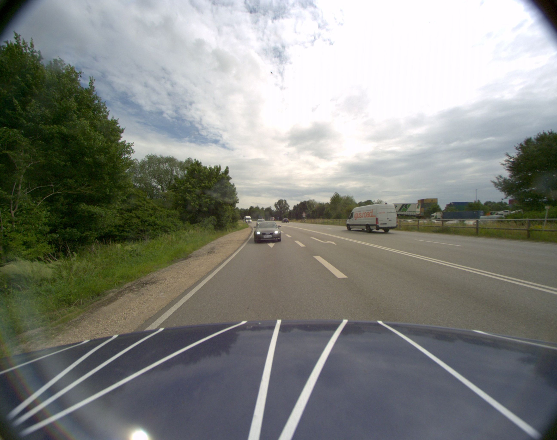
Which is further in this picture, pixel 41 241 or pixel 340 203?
pixel 340 203

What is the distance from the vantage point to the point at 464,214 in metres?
60.4

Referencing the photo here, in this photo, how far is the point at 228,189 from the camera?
84.1 feet

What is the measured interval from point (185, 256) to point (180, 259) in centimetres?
56

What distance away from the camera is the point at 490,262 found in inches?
262

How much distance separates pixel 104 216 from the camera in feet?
29.4

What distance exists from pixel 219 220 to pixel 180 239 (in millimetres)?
13333

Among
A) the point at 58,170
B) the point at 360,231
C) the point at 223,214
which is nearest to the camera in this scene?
the point at 58,170

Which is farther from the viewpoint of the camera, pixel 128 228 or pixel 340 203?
pixel 340 203

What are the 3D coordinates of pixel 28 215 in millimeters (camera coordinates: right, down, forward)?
(-8793, -237, 6853)

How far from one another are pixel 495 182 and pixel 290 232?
33.9 metres

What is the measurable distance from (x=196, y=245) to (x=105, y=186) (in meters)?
5.94

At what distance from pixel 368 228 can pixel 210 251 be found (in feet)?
46.8

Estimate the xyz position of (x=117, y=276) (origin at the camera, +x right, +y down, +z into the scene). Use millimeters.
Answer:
(-5216, 1757, 6309)

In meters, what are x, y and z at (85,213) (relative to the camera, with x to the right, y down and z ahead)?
(-8.18, -0.36, 8.23)

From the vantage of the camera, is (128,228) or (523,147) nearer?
(128,228)

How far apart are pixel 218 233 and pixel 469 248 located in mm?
21310

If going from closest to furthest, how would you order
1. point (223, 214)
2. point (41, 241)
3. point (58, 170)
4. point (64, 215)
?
point (41, 241)
point (58, 170)
point (64, 215)
point (223, 214)

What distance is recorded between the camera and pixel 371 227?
693 inches

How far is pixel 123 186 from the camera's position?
31.9 ft

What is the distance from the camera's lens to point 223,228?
96.0ft

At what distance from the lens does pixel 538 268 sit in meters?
5.64

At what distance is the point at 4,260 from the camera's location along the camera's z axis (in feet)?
20.2
